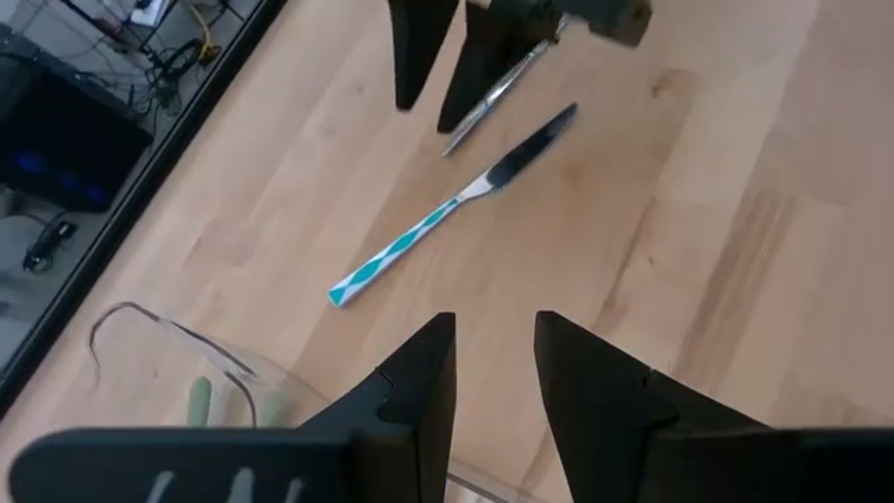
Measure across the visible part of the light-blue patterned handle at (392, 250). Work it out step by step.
Real size ≈ 12.2 cm
Edge pixels: (332, 301), (456, 197)
Apparent size = √((456 - 332)² + (301 - 197)²) = 162 px
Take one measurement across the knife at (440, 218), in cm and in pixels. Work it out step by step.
Real size ≈ 22.3 cm
Edge pixels: (332, 302), (570, 119)
Apparent size = √((570 - 332)² + (302 - 119)²) = 300 px
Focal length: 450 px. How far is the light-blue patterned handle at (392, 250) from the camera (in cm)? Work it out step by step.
Distance from the camera = focal length · real size / apparent size = 450 · 12.2 / 162 = 33.9 cm
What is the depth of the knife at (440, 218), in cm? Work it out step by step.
Distance from the camera = focal length · real size / apparent size = 450 · 22.3 / 300 = 33.5 cm
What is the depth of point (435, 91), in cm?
39.6
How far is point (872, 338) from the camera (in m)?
0.216
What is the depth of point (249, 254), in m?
0.409
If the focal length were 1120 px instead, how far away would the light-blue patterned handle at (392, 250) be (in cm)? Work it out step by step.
Distance from the camera = focal length · real size / apparent size = 1120 · 12.2 / 162 = 84.3 cm
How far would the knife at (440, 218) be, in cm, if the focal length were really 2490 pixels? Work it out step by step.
Distance from the camera = focal length · real size / apparent size = 2490 · 22.3 / 300 = 185.1 cm
